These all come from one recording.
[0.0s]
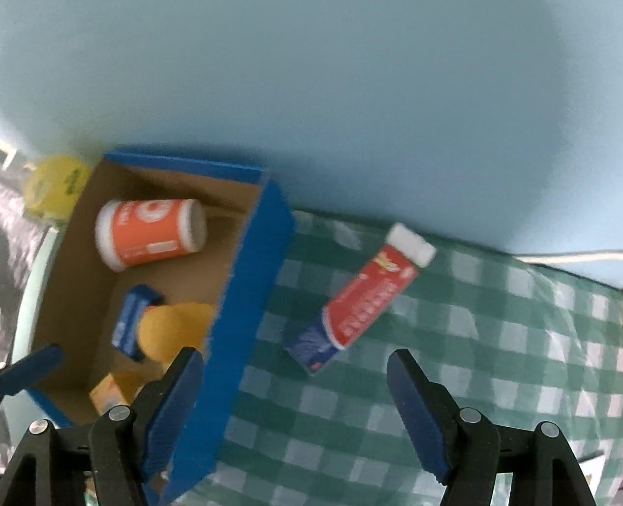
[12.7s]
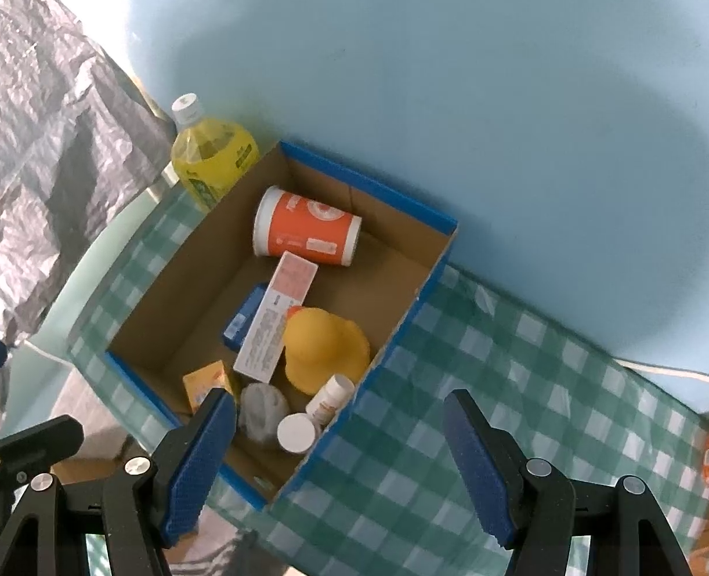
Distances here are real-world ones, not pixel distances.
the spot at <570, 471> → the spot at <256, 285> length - 16 in
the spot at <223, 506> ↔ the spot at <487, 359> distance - 13 in
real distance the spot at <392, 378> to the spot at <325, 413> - 4 in
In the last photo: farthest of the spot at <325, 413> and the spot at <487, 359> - The spot at <487, 359>
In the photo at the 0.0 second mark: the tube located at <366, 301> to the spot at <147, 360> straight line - 10 in
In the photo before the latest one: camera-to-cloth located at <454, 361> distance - 10 in
